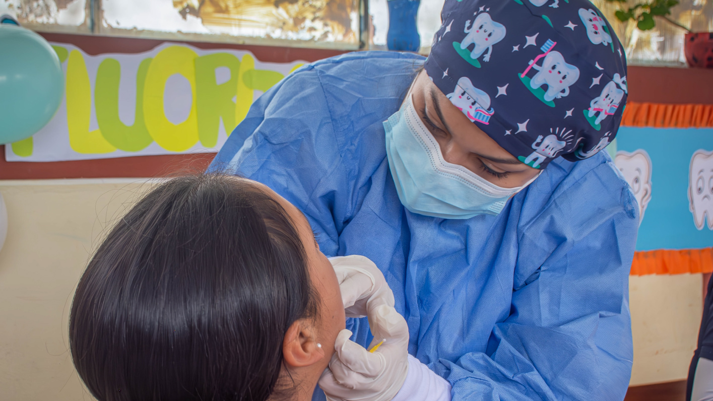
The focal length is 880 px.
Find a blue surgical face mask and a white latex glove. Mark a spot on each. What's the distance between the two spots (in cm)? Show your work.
Blue surgical face mask: pixel (436, 173), depth ≈ 88.7 cm
White latex glove: pixel (367, 368), depth ≈ 77.2 cm
Offset across the image ≈ 19.9 cm
Depth offset = 88.7 - 77.2 = 11.5 cm
Distance = √(offset across the image² + depth offset²) = √(19.9² + 11.5²) = 23.0 cm
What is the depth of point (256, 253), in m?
0.679
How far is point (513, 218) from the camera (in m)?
0.945
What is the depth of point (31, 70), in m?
1.322
